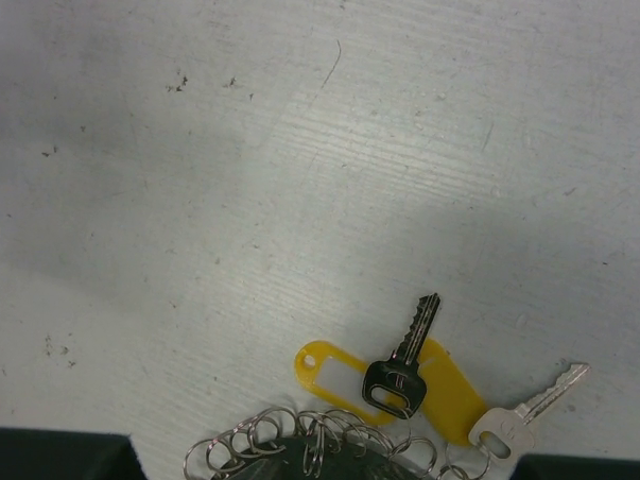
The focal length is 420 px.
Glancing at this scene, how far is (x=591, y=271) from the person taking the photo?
0.470 ft

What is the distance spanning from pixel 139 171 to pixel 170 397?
0.354 feet

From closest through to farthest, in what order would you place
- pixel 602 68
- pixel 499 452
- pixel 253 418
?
pixel 602 68
pixel 499 452
pixel 253 418

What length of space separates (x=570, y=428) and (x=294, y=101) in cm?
16.1

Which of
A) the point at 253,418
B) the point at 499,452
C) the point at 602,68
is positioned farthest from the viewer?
the point at 253,418

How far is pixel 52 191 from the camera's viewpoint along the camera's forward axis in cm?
20.0

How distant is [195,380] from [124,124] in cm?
12.1

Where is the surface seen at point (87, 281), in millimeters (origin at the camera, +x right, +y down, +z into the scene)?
(-114, 21, 203)

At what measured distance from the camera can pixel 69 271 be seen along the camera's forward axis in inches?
8.07

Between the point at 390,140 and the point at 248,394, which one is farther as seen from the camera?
the point at 248,394

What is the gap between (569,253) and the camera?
144 mm

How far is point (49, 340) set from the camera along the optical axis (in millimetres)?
215

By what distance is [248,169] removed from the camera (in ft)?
0.563

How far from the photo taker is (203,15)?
16.7cm

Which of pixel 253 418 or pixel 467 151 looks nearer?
pixel 467 151

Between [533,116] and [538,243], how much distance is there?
44 millimetres

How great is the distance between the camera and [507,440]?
0.520ft

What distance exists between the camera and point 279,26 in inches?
6.28

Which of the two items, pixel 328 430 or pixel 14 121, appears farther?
pixel 14 121

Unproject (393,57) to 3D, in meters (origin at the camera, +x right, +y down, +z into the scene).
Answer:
(0.026, -0.066, 0.150)

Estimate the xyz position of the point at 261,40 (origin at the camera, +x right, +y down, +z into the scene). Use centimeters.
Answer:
(-2.3, -7.7, 16.2)

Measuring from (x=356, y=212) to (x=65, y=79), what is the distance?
0.482 ft

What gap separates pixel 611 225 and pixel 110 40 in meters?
0.210
